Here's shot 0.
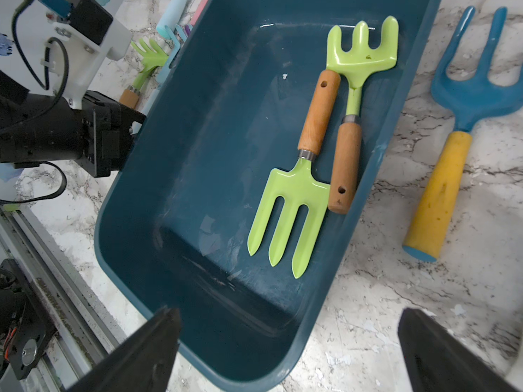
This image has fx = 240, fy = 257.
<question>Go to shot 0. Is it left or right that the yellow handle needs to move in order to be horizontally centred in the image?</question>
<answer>left</answer>
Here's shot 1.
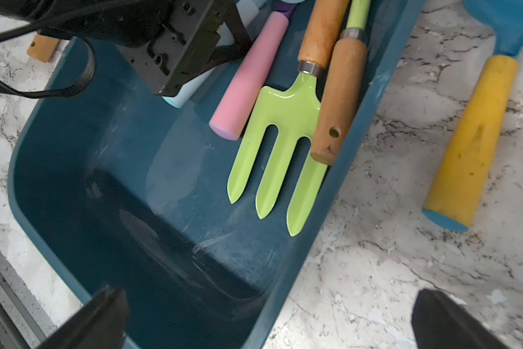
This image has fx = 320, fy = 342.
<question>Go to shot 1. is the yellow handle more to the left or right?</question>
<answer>right</answer>
